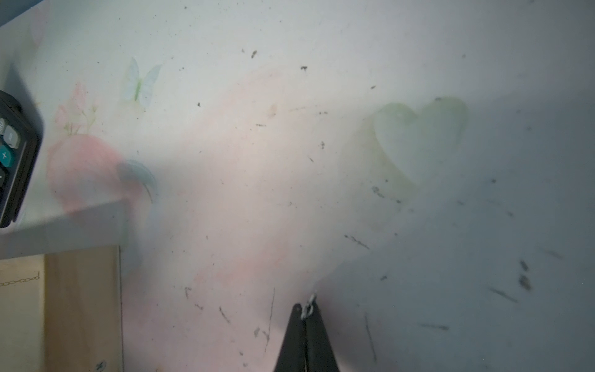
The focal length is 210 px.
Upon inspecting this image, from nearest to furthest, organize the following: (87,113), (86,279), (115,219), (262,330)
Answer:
1. (262,330)
2. (86,279)
3. (115,219)
4. (87,113)

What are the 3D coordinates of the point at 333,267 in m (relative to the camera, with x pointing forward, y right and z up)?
(0.097, 0.015, -0.032)

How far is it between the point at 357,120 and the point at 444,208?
0.050m

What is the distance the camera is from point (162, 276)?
0.142m

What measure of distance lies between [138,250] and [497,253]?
20.7 cm

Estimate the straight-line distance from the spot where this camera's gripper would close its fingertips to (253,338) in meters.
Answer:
0.037

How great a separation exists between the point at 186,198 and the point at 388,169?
0.401ft

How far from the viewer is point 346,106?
0.098 metres

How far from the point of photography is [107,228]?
17.0cm

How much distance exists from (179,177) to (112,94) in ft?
0.363

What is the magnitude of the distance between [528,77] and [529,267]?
0.062 m

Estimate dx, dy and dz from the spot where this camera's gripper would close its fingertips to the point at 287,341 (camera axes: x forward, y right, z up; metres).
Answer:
(-0.024, -0.005, 0.003)

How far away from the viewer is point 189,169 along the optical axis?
137 millimetres

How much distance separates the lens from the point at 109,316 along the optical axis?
0.492 ft

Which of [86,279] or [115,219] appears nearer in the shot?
[86,279]

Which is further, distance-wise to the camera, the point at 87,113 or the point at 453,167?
the point at 87,113

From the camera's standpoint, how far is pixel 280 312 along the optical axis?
106mm

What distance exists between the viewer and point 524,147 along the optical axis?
0.073 meters

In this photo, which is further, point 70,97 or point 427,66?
point 70,97

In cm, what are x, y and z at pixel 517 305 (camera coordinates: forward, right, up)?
(7.1, 7.5, -3.6)

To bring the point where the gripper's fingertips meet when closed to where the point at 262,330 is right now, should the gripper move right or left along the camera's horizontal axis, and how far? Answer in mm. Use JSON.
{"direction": "left", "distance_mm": 20}

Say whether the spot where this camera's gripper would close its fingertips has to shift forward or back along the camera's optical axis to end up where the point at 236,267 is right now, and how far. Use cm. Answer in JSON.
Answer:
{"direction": "forward", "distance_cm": 2.3}

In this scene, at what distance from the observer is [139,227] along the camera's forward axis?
15.3 centimetres

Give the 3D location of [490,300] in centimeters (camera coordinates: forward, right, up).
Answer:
(7.4, 6.8, -3.6)

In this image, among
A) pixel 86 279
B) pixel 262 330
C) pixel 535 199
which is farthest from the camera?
pixel 86 279

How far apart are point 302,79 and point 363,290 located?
99 millimetres

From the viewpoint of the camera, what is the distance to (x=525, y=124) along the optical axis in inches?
2.88
